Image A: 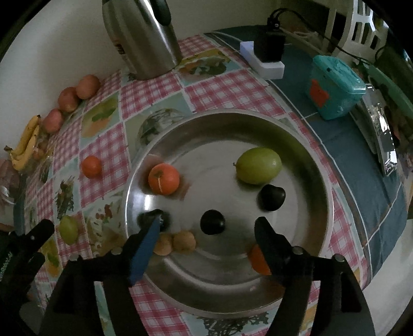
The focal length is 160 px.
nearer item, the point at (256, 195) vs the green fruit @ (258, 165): green fruit @ (258, 165)
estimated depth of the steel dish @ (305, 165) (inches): 6.1
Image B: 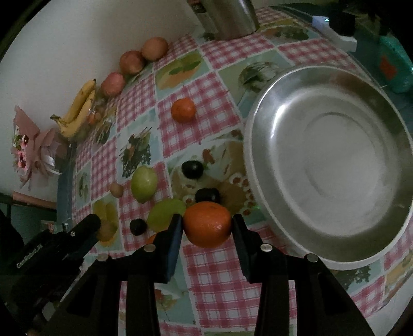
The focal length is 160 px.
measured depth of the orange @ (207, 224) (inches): 4.3
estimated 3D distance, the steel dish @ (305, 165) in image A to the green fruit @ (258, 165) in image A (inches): 2.4
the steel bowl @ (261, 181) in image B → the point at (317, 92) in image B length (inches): 5.8
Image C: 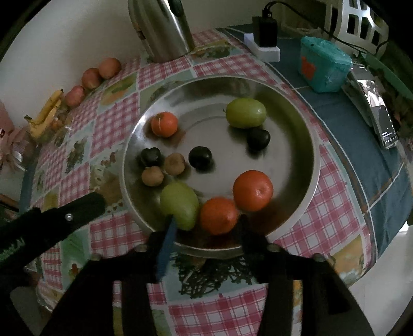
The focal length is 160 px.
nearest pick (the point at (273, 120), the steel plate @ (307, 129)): steel plate @ (307, 129)
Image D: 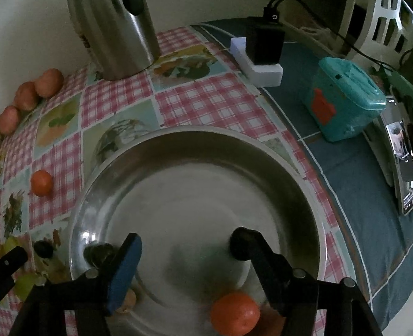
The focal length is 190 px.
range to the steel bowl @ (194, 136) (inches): 7.0
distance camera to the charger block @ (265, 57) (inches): 8.4
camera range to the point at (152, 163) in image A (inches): 7.3
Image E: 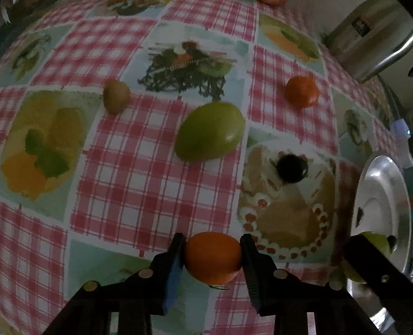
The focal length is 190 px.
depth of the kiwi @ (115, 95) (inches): 4.9
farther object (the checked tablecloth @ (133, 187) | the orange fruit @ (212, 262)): checked tablecloth
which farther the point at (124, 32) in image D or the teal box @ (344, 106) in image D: point at (124, 32) in image D
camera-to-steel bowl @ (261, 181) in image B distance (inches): 5.5
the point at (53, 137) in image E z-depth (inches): 4.9
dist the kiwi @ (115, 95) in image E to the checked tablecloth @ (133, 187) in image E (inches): 2.9
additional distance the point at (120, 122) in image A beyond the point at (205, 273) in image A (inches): 3.5
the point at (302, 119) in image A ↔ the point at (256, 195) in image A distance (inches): 5.5
